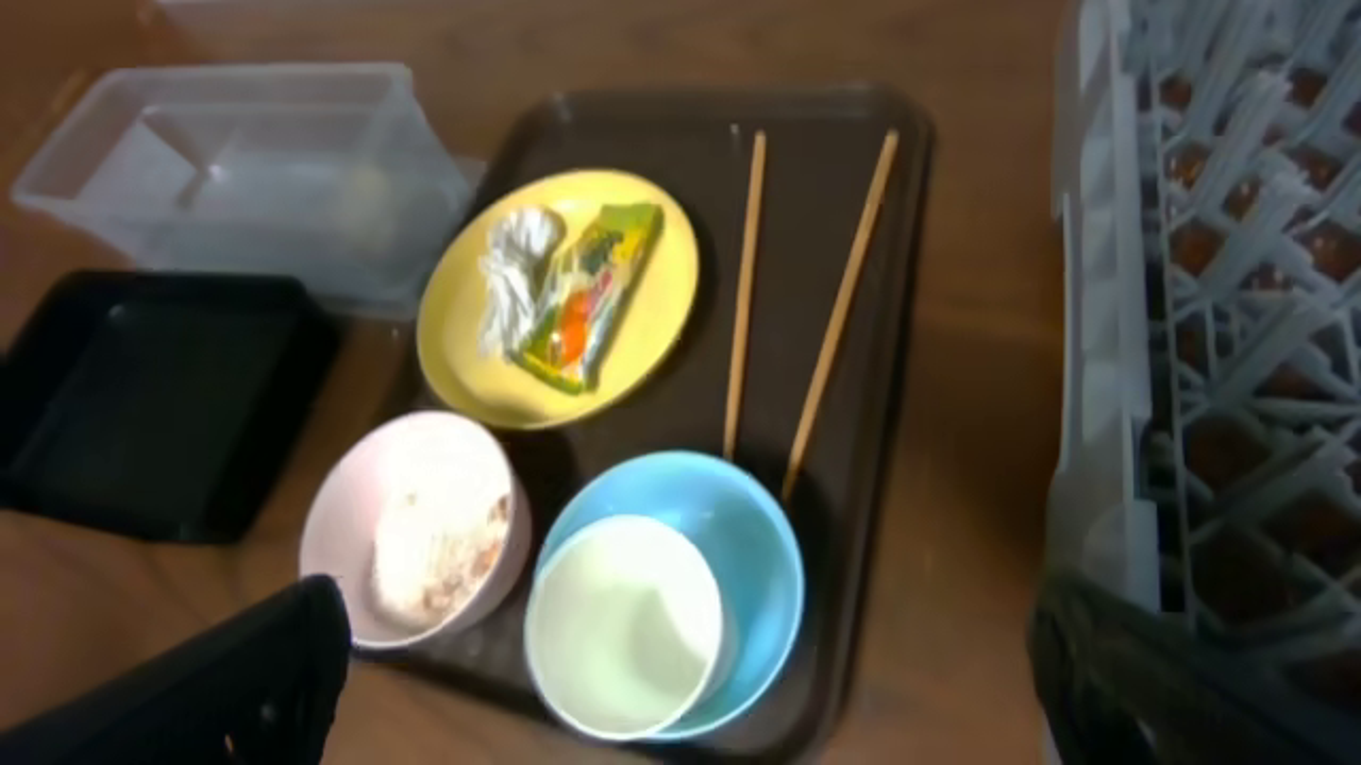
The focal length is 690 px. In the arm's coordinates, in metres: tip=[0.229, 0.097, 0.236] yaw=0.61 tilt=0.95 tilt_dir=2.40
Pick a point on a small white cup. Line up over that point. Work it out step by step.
Small white cup: at (626, 602)
Where the gripper would land: (835, 710)
Error right in the picture ≈ -0.071 m
Error up in the picture ≈ 0.036 m
Picture right, in the arm's axes = (cos(yaw), sin(yaw)) = (cos(0.61), sin(0.61)) = (0.820, 0.573)
Picture up, in the arm's axes = (-sin(yaw), cos(yaw)) = (-0.573, 0.820)
Move = error right × picture right + error up × picture up = -0.071 × (0.820, 0.573) + 0.036 × (-0.573, 0.820) = (-0.079, -0.011) m
Goal = tip + move = (0.229, 0.097) + (-0.079, -0.011) = (0.150, 0.086) m
Distance to move = √((-0.079)² + (-0.011)²) = 0.080 m
Already lined up (within 0.02 m)? 0.080 ≥ 0.02, so no
